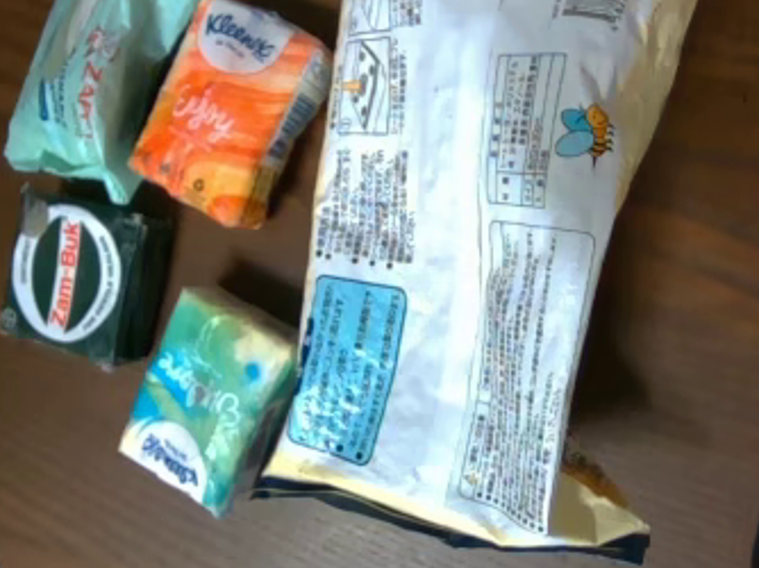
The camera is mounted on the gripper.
- the small orange packet @ 242,94 range from camera (mm): 260
- the small orange packet @ 242,94 size along longest axis (mm): 74
- gripper opening for the small orange packet @ 242,94 (mm): 52
